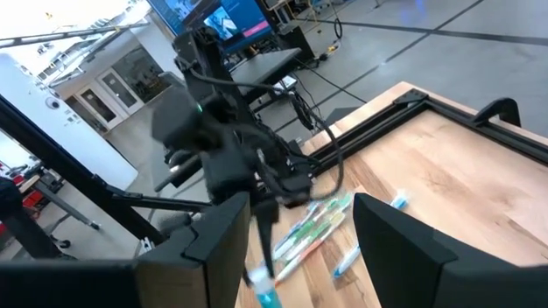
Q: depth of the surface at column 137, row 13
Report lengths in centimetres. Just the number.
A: 487.8
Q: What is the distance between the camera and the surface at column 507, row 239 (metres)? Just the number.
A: 0.364
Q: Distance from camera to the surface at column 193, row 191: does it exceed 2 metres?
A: yes
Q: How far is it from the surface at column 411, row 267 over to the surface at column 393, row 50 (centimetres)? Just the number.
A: 355.7
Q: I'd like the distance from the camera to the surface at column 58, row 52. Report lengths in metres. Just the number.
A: 4.551
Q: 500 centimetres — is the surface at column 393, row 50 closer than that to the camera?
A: yes
